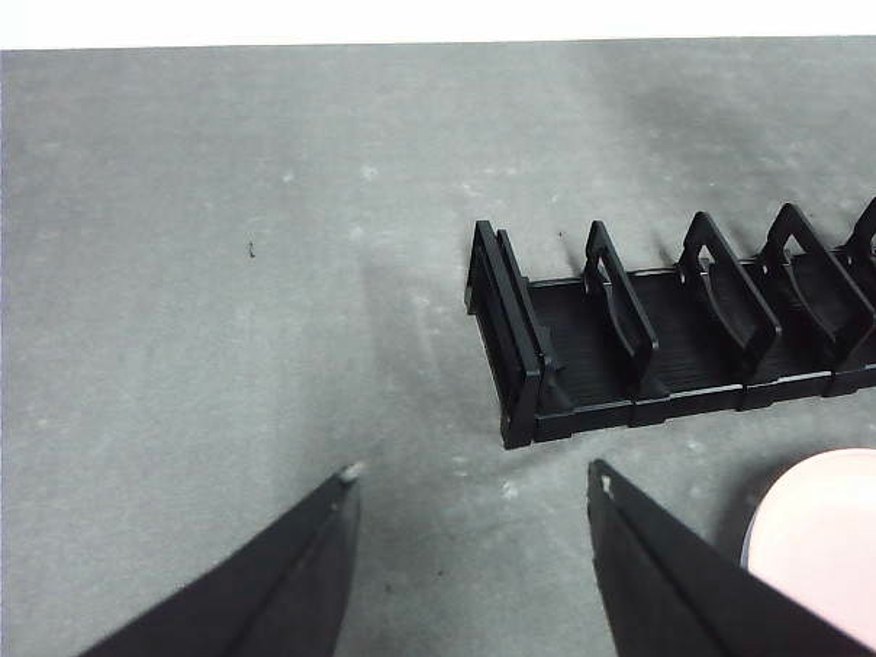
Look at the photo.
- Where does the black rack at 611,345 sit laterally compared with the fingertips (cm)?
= right 9
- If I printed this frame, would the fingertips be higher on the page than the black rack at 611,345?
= no
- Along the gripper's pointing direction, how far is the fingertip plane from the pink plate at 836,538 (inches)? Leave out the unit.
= 8
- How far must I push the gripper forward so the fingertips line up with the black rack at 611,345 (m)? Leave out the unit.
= 0.31
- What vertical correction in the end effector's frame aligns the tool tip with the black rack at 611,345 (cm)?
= down 10
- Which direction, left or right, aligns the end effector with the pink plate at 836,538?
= right
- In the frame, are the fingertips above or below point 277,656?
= above
